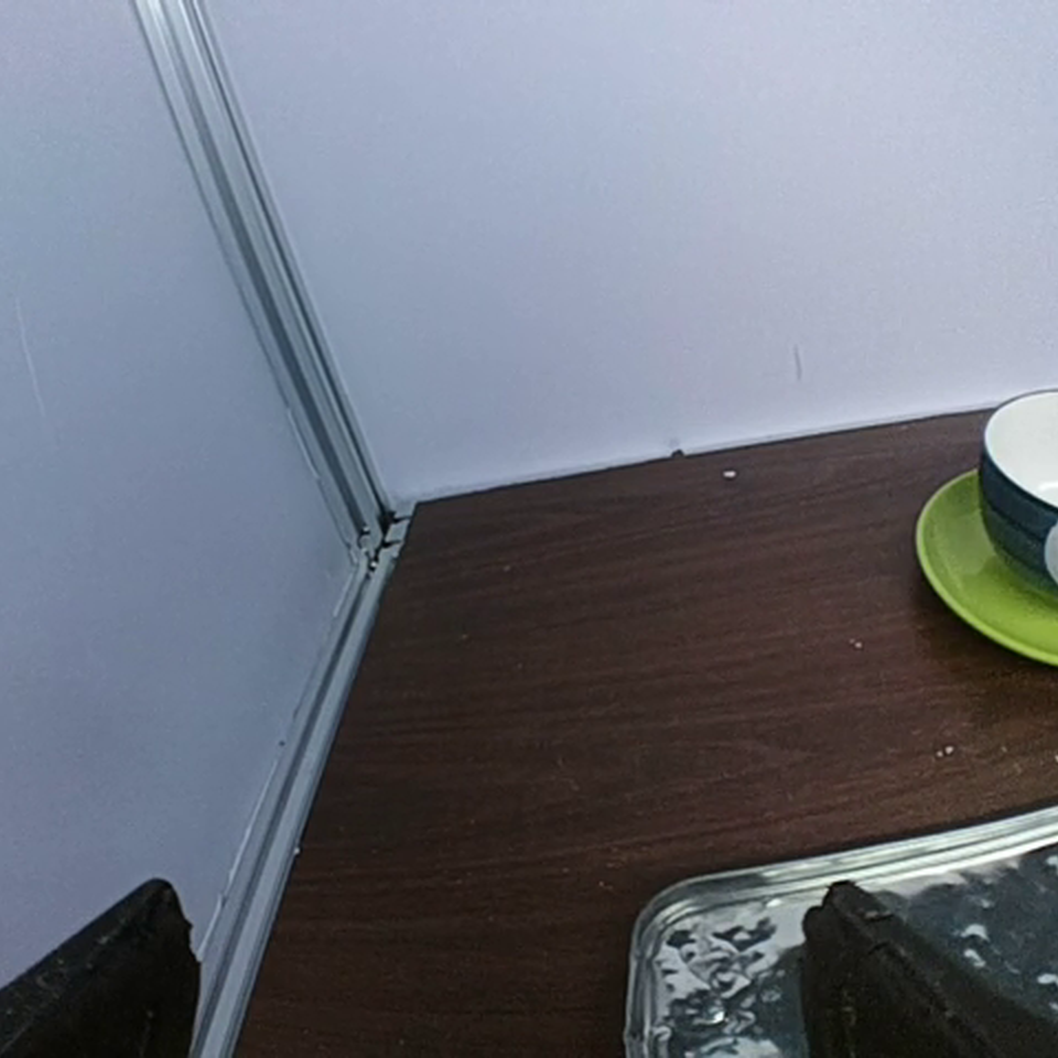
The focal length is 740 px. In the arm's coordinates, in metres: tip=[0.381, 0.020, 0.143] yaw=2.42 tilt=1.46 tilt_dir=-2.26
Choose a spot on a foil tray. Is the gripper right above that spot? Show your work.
Foil tray: at (1052, 898)
Spot straight below the gripper: below the image
Error right in the image ≈ 0.145 m
Error up in the image ≈ 0.037 m
Image right, in the arm's axes = (cos(yaw), sin(yaw)) = (cos(2.42), sin(2.42)) = (-0.751, 0.661)
Image up, in the arm's axes = (-sin(yaw), cos(yaw)) = (-0.661, -0.751)
Move = error right × image right + error up × image up = 0.145 × (-0.751, 0.661) + 0.037 × (-0.661, -0.751) = (-0.133, 0.068) m
Target = tip + move = (0.381, 0.020) + (-0.133, 0.068) = (0.248, 0.088) m
Distance to move = √((-0.133)² + 0.068²) = 0.149 m
Lined up (within 0.02 m)? 0.149 ≥ 0.02, so no
